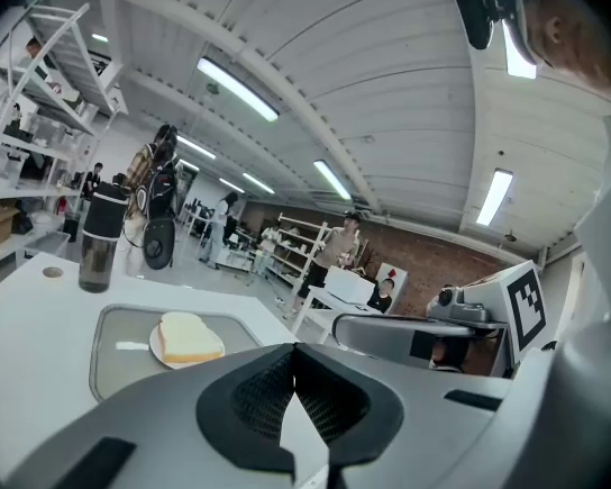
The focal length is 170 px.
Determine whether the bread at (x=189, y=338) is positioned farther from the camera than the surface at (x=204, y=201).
no
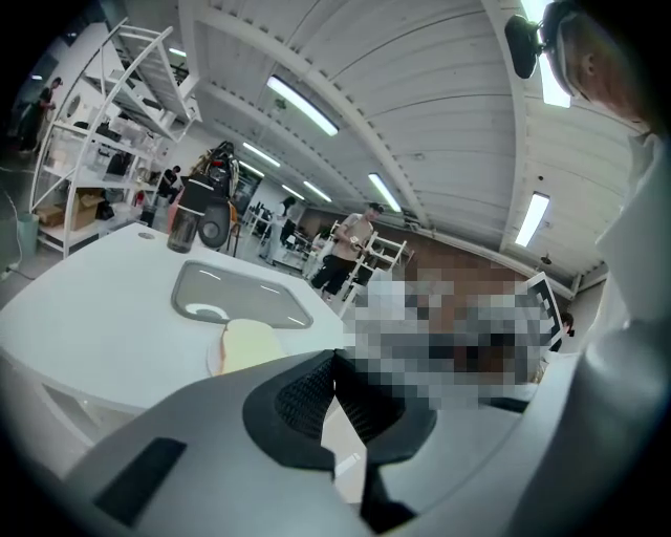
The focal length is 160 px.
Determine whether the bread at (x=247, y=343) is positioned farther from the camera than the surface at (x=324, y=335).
no
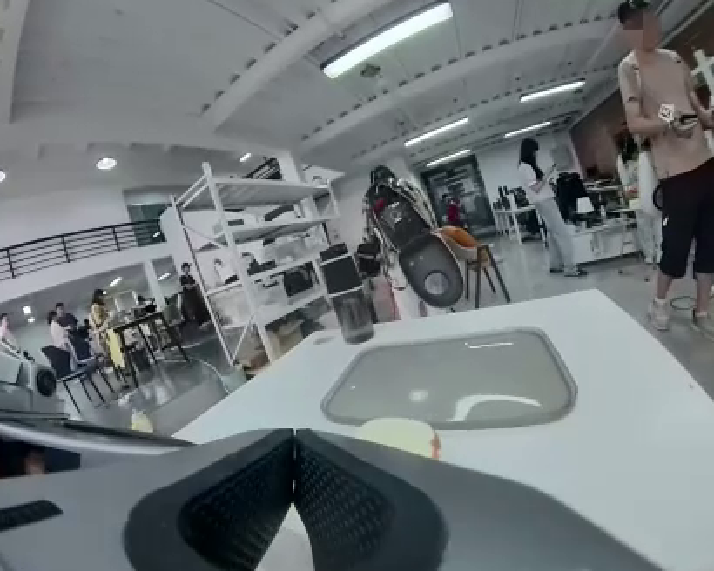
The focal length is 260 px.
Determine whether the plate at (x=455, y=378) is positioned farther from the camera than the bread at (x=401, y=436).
yes
